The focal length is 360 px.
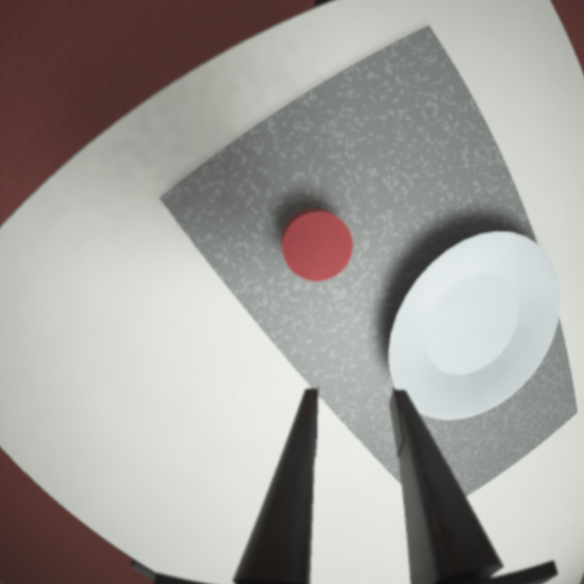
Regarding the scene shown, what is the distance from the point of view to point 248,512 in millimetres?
309

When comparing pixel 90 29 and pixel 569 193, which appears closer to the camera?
pixel 569 193

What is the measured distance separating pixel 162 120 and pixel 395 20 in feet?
0.527

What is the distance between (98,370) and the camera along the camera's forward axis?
245 millimetres

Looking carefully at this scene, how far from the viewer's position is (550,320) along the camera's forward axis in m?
0.238

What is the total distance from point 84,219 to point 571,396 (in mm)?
476

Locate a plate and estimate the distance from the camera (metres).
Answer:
(475, 325), 0.248 metres

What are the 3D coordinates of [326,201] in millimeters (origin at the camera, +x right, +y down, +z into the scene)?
(21, -55, 213)

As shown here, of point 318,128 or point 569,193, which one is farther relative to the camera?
point 569,193

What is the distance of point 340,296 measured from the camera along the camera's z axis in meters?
0.235

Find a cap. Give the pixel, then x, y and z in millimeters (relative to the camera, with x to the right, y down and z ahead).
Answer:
[316,244], at (14, -27, 205)

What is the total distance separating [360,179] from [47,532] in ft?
8.795

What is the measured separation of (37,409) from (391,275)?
317 millimetres

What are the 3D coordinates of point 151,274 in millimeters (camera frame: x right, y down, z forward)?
(-91, -11, 223)

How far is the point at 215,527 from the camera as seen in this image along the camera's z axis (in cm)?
31.7

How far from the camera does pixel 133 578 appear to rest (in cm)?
177.7

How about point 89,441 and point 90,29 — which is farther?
point 90,29

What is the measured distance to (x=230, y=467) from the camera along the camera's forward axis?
28.5cm

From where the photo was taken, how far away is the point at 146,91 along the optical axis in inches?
35.39
